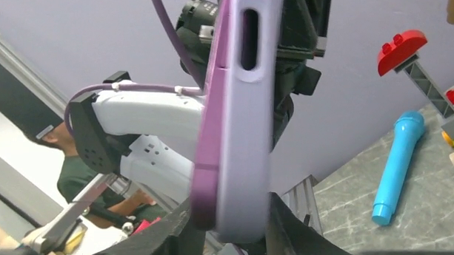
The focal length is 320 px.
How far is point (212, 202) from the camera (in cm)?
8.4
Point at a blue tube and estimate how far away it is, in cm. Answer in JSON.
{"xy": [411, 122], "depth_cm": 55.3}
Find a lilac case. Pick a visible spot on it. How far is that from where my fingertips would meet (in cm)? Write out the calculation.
Where the fingertips would meet: at (235, 197), depth ≈ 14.9 cm
Lilac case: at (256, 0), depth ≈ 8.5 cm
Ahead = object depth - fingertip depth = 8.5 - 14.9 = -6.4 cm
Right of the fingertips ≈ 0.8 cm
Down from the fingertips ≈ -6.1 cm
Straight-line distance = √(ahead² + right² + down²) = √((-6.4)² + 0.8² + (-6.1)²) = 8.9 cm
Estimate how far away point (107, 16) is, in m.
0.644
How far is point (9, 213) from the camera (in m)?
2.839
